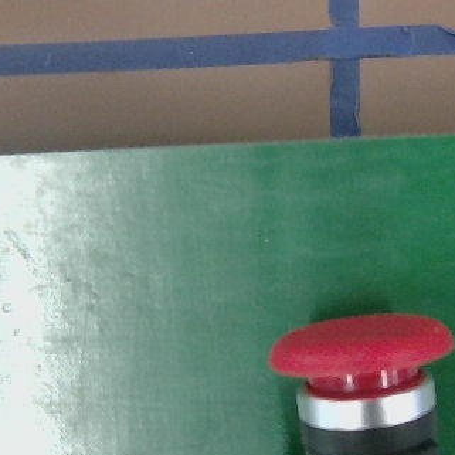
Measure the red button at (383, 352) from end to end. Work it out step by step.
Real size: about 4.1 cm
Endpoints: (271, 361), (453, 348)
Size in pixels = sqrt((453 - 271)^2 + (361 - 348)^2) = 182 px
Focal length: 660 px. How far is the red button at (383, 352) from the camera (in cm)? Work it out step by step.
Depth = focal length * real size / size in pixels = 660 * 4.1 / 182 = 14.9 cm
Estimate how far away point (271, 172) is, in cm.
15.6
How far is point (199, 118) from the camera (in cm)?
22.3
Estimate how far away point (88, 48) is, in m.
0.221
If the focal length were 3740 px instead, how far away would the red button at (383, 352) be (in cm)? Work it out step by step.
Depth = focal length * real size / size in pixels = 3740 * 4.1 / 182 = 84.3 cm
